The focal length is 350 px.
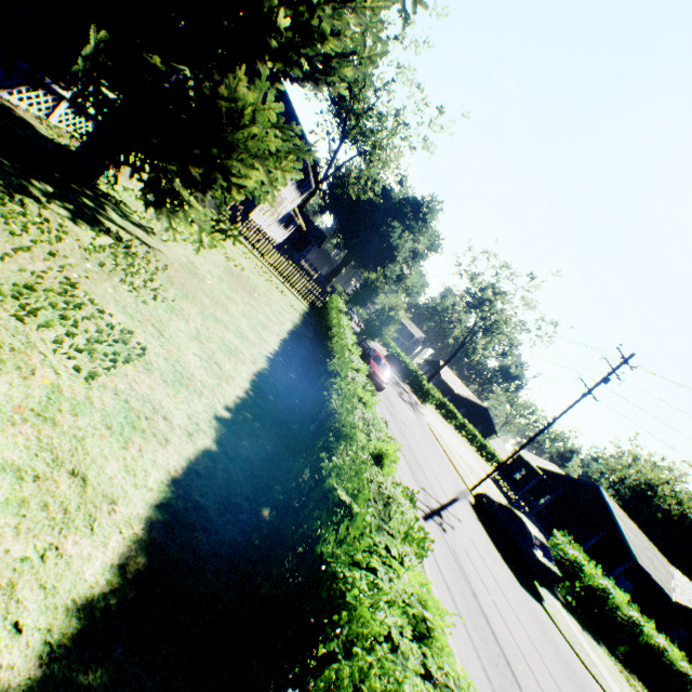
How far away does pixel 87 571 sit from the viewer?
8.85ft

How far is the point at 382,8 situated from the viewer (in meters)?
7.49

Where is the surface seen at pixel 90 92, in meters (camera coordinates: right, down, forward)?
(-5.33, -5.28, 7.21)

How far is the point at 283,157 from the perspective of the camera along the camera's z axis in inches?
395

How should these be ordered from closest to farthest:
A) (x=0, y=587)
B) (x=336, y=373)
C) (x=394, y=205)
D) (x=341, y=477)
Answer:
(x=0, y=587), (x=341, y=477), (x=336, y=373), (x=394, y=205)

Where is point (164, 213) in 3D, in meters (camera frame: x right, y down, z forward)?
(-4.50, -3.29, 8.60)

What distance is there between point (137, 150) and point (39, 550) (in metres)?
9.16

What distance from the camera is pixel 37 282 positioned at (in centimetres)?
464

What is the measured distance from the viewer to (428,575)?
7.22m

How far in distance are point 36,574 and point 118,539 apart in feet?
2.11

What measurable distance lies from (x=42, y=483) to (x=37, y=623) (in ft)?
3.48

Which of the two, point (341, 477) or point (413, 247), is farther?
point (413, 247)

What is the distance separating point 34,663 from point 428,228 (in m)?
74.5

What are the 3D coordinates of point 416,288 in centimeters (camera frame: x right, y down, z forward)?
(1451, -1185, 7088)

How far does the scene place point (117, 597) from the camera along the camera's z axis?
8.95 feet

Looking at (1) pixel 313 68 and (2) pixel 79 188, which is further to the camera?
(1) pixel 313 68

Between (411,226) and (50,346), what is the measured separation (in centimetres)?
7045

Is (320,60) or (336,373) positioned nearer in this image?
(336,373)

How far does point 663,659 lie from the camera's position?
784 inches

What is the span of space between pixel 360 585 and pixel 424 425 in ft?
87.1

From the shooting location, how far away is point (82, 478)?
321cm

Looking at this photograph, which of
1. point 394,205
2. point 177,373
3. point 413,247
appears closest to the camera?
point 177,373

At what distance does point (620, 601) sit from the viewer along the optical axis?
59.7ft
